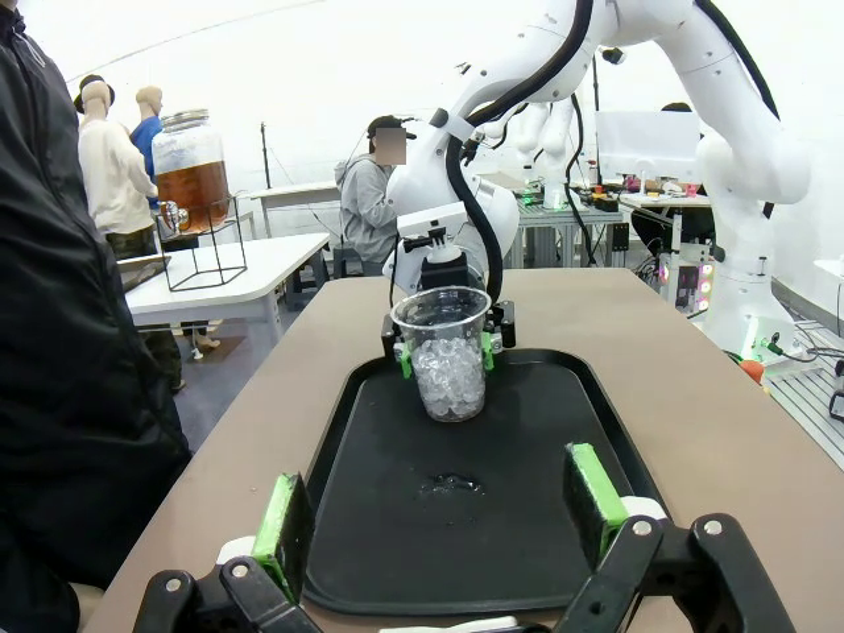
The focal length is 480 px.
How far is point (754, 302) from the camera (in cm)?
66.5
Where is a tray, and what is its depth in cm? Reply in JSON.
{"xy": [443, 520], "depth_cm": 32.6}
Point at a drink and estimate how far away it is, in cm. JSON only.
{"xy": [198, 187], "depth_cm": 87.3}
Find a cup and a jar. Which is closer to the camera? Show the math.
Cup: pixel (438, 350), depth ≈ 41.5 cm
Jar: pixel (189, 161), depth ≈ 84.6 cm
Comparison: 41.5 < 84.6
Answer: cup
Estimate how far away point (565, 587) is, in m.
0.257
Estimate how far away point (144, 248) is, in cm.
214.4
